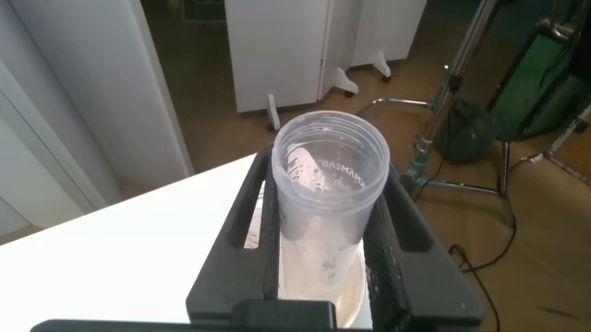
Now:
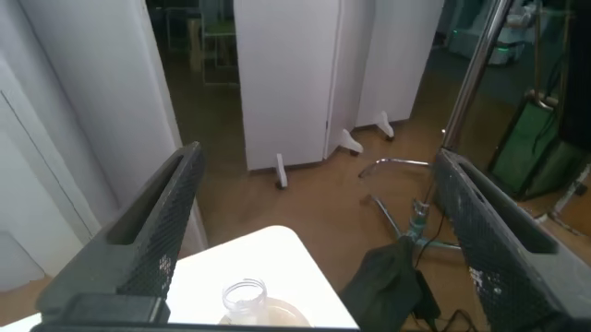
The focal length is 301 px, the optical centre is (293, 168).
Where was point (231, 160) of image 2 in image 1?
[219, 103]
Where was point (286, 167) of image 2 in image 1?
[278, 109]
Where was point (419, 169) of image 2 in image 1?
[417, 109]
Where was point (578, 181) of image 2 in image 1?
[580, 118]
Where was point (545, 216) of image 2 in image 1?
[540, 155]
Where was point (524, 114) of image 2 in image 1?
[532, 48]
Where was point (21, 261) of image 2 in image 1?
[0, 210]
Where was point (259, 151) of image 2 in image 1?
[249, 93]
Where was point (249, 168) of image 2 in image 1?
[239, 110]
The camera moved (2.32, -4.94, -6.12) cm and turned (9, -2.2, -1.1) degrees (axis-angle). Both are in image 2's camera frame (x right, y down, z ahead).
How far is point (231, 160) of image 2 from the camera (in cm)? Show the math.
Match in image 1: (219, 103)
Lens distortion: small
Corrected for the turn = (219, 103) rotated by (-9, 2.2, 1.1) degrees = (233, 150)
Parallax in y = 150 - 160 = -10 px
Pixels from centre = 150 - 168 = -18 px
Depth = (focal length · move down - pixels from centre · move ahead) / parallax = (301 · (-4.94) - (-18) · (-6.12)) / (-10) = (-1486.94 - 110.16) / (-10) = -1597.1 / (-10) = 159.7 cm
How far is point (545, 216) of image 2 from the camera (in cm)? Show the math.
Match in image 1: (540, 155)
Lens distortion: small
Corrected for the turn = (540, 155) rotated by (-9, 2.2, 1.1) degrees = (562, 208)
Parallax in x = 562 - 545 = 17 px
Pixels from centre = 562 - 293 = 269 px
Depth = (focal length · move right - pixels from centre · move ahead) / parallax = (301 · 2.32 - 269 · (-6.12)) / 17 = (698.32 - (-1646.28)) / 17 = 2344.6 / 17 = 137.9 cm
